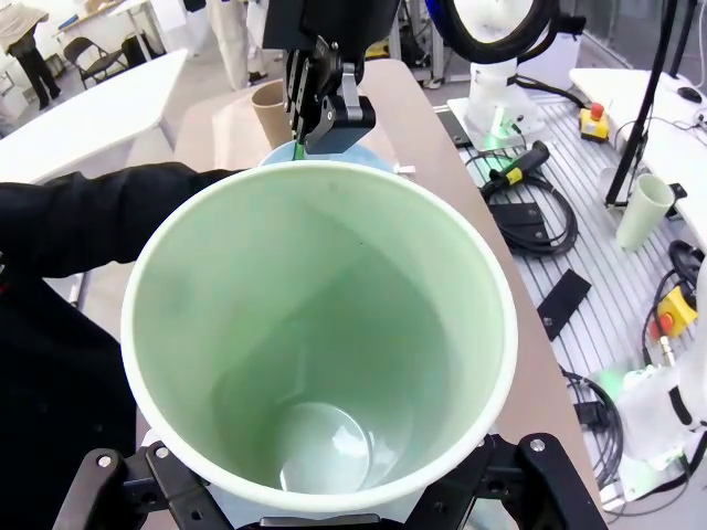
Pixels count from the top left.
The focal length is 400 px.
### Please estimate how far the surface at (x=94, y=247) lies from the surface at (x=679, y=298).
About 927 millimeters

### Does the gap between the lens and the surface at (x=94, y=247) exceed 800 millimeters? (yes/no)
No

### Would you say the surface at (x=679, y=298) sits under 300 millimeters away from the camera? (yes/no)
No

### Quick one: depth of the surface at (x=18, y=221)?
About 353 millimeters

